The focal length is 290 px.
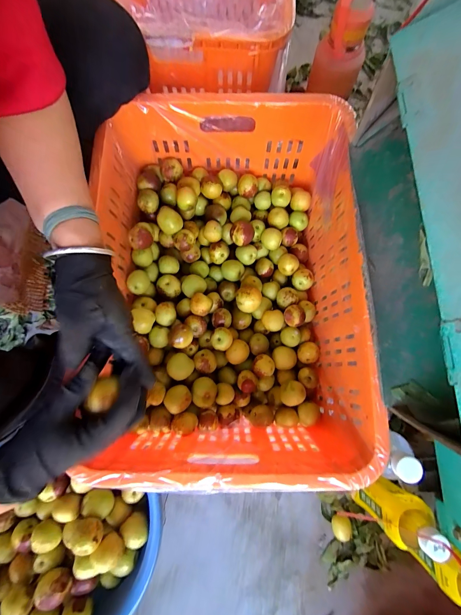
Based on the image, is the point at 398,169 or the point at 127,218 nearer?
the point at 398,169

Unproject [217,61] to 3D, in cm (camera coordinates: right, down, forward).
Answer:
(-2.1, -41.3, 48.2)

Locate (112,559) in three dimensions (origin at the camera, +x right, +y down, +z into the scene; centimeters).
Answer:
(-16.6, 35.7, 40.8)

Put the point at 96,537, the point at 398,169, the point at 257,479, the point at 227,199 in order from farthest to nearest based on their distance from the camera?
the point at 227,199 > the point at 96,537 > the point at 257,479 > the point at 398,169

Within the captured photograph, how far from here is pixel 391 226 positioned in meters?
0.274

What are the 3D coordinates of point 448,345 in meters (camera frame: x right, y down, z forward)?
(0.136, 0.024, 0.180)

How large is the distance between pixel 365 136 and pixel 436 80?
0.092m

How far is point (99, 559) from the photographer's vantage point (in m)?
0.404

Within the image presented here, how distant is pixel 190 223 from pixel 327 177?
9.78 inches

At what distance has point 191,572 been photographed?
1.752ft

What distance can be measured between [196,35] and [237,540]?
86.6 centimetres

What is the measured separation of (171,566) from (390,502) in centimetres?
41.7

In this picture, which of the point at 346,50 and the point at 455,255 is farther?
the point at 346,50

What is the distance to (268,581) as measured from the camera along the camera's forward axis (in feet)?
1.716

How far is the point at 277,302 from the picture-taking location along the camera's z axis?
51.1 centimetres

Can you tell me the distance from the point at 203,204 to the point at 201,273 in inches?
5.18

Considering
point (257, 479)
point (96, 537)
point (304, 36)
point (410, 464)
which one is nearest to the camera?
point (257, 479)

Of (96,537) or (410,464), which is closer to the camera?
(410,464)

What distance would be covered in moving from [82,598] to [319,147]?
0.800 meters

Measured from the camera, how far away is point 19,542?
0.437 m

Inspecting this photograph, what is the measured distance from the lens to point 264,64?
1.618ft

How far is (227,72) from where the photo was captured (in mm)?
502

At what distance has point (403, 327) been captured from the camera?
257 mm
